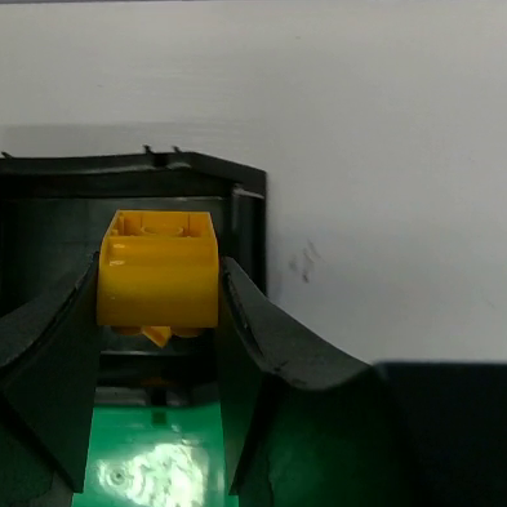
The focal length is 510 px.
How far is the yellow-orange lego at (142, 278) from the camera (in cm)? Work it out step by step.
Real size ≈ 3.0 cm
Edges: (98, 278), (218, 278)
Size in the image = 218 - 98 = 120 px
Distance from the camera = focal length * real size / size in the image = 510 * 3.0 / 120 = 12.8 cm
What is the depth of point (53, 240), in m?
0.323
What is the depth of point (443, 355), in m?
0.298
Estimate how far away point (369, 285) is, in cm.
30.6
